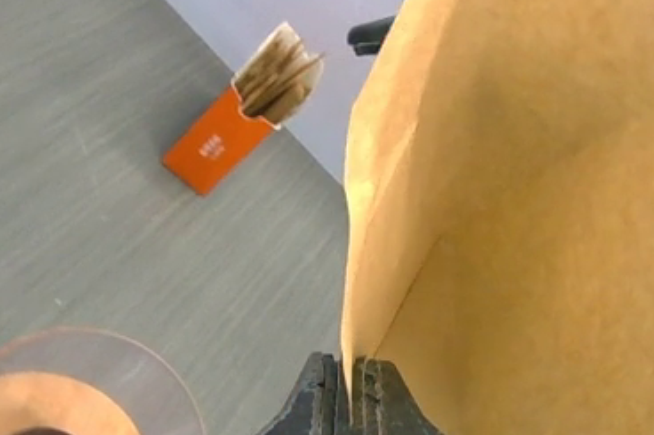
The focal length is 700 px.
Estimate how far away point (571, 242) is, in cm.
14.0
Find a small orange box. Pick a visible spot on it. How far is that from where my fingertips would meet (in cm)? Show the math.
Where the fingertips would meet: at (351, 368), depth ~ 14.9 cm
Small orange box: at (221, 137), depth ~ 63.8 cm
Ahead = object depth - fingertip depth = 63.8 - 14.9 = 48.9 cm
Right of the fingertips ~ -13.1 cm
Down from the fingertips ~ -15.1 cm
Total distance = sqrt(ahead**2 + right**2 + down**2) = sqrt(48.9**2 + (-13.1)**2 + (-15.1)**2) = 52.8 cm
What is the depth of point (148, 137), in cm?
69.1
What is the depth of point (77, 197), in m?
0.609
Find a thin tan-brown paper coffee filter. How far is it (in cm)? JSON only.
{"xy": [550, 153], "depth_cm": 14.0}
